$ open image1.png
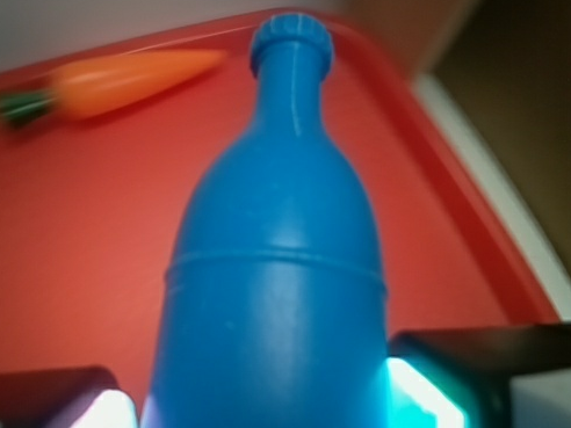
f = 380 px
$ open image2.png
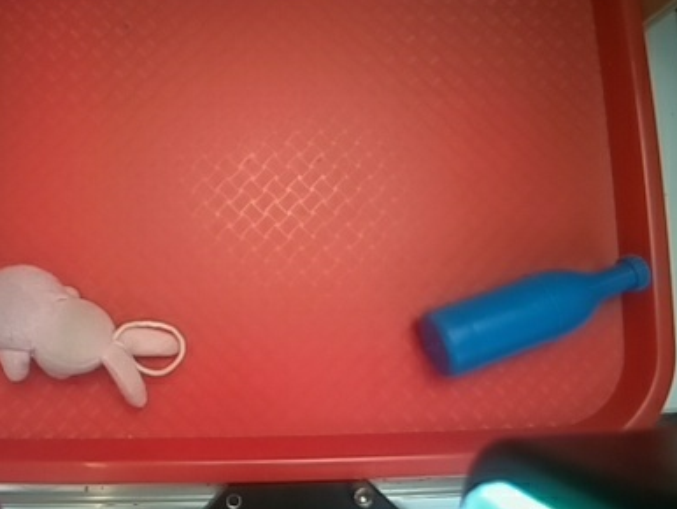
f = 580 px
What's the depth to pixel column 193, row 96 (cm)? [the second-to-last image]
22.7
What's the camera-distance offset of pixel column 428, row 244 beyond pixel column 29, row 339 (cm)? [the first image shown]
5.7
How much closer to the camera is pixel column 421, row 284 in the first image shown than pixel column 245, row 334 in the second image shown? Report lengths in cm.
6.7
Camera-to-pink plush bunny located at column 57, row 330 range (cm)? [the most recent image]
24.0
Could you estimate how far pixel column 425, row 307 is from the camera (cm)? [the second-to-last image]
20.0
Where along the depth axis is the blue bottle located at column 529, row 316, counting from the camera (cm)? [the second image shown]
27.6
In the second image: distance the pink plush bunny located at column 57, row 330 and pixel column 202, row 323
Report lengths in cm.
6.7
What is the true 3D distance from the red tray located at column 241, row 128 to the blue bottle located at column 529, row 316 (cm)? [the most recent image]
16.2
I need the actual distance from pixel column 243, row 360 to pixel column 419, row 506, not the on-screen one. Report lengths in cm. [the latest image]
10.9
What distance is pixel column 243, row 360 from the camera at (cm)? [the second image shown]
26.9
